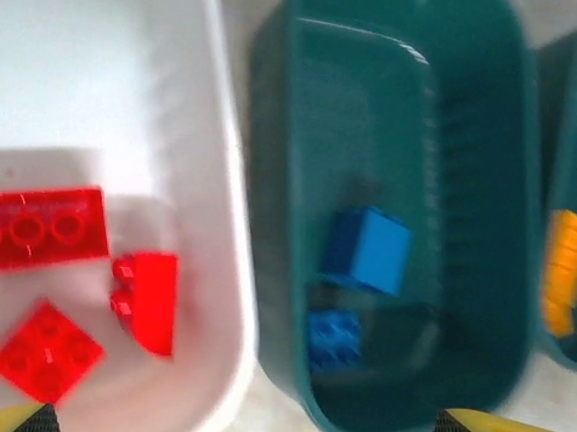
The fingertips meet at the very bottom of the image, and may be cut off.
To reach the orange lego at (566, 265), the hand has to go right.
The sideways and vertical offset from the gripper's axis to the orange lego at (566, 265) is 24 cm to the right and 9 cm down.
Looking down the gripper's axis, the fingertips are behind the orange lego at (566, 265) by 25 cm.
